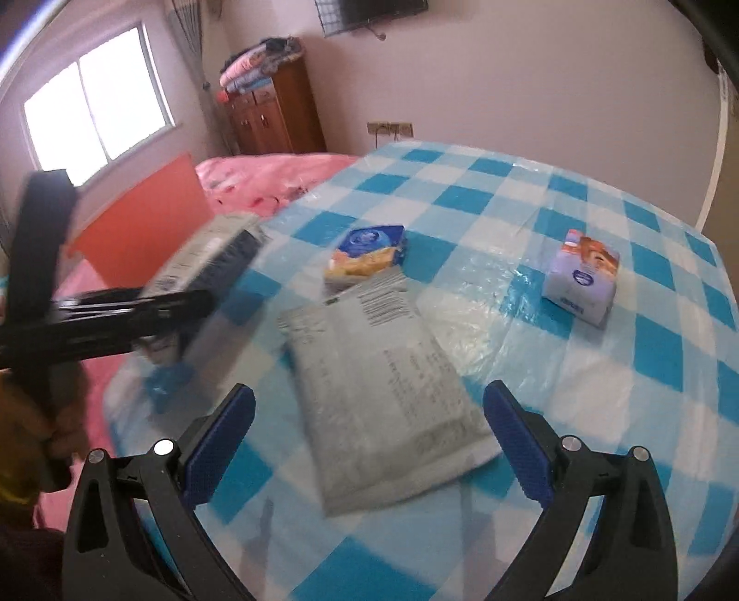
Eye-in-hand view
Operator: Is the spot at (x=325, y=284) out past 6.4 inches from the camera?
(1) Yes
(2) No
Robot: (1) Yes
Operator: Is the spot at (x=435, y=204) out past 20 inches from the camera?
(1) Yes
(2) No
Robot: (2) No
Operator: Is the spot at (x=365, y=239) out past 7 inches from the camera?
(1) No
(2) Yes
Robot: (2) Yes
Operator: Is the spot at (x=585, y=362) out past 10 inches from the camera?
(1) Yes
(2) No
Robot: (2) No
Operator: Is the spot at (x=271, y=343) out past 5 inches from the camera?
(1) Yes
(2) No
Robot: (1) Yes
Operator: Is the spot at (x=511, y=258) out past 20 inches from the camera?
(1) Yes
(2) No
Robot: (2) No
